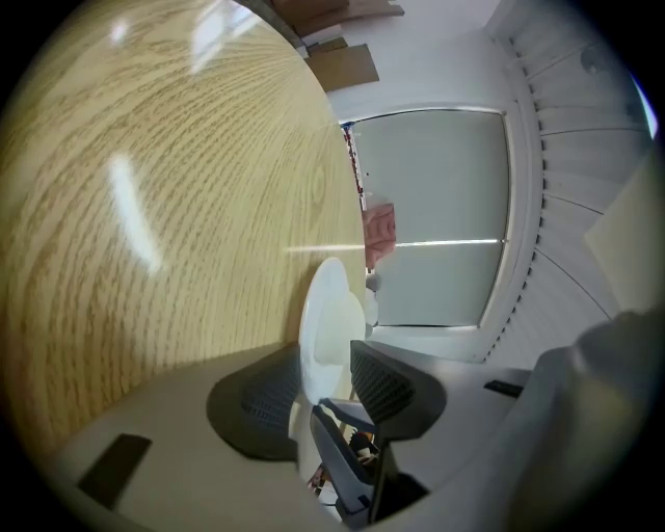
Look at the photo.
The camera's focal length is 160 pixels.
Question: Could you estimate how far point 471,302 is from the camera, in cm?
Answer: About 205.7 centimeters

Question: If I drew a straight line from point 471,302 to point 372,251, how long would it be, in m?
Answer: About 2.013 meters

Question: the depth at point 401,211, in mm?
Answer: About 1858 millimeters

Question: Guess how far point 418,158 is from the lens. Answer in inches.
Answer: About 59.3 inches

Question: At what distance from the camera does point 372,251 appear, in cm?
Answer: About 183.5 centimeters

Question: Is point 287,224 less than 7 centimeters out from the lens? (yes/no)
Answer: No

